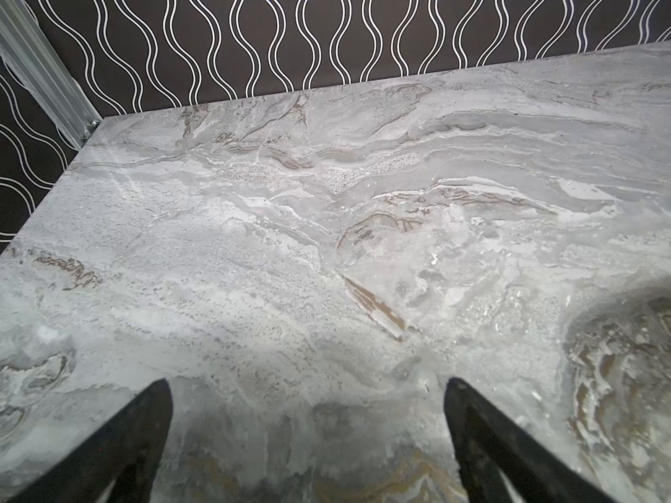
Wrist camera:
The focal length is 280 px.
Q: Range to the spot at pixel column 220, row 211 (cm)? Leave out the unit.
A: 22.9
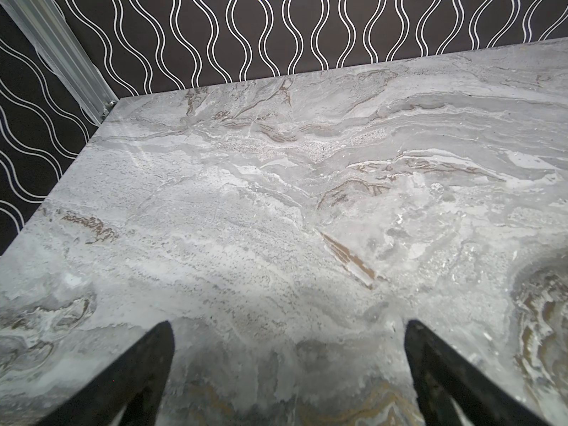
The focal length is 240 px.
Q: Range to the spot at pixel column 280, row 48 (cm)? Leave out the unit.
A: 37.1
